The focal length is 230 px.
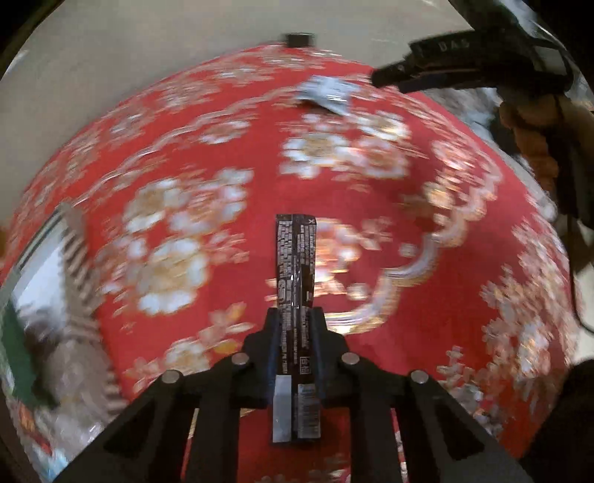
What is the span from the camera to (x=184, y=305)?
5.17 inches

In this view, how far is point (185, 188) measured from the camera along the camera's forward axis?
173mm

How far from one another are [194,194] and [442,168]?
23.7 centimetres

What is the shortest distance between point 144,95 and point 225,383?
506 mm

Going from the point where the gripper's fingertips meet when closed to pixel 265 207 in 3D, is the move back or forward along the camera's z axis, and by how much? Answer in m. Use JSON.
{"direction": "forward", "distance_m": 0.031}

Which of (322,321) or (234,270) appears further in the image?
(234,270)

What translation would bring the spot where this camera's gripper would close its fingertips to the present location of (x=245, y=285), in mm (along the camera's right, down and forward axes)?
(-29, -17, 7)

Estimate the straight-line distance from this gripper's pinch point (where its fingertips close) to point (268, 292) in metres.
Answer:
0.020

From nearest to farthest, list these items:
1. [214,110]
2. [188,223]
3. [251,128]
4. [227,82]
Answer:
1. [188,223]
2. [251,128]
3. [214,110]
4. [227,82]

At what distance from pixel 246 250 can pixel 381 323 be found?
9.7 cm

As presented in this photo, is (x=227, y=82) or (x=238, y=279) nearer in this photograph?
(x=238, y=279)

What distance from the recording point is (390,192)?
0.169 m

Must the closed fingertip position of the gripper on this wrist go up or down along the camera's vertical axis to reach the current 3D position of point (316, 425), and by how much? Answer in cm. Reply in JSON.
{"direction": "down", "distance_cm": 5.3}

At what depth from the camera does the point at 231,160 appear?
0.185 metres

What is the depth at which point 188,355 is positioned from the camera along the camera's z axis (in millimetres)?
118

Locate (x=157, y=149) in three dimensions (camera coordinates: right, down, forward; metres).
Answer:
(-0.151, -0.119, 0.201)

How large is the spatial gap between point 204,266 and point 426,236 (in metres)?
0.161

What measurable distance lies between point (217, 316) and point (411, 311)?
0.121 meters

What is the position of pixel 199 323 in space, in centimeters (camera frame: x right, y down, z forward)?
(-5.7, 4.1, 12.7)

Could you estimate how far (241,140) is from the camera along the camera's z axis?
0.198 m

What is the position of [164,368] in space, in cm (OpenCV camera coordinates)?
(-8.1, 7.1, 11.3)

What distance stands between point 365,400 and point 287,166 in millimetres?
173

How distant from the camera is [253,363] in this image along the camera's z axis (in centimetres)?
7.8

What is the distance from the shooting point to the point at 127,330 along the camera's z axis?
122 mm

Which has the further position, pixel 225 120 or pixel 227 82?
pixel 227 82

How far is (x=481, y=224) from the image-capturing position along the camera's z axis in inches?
6.19

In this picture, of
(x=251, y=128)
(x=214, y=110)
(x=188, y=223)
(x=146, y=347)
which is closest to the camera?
(x=146, y=347)
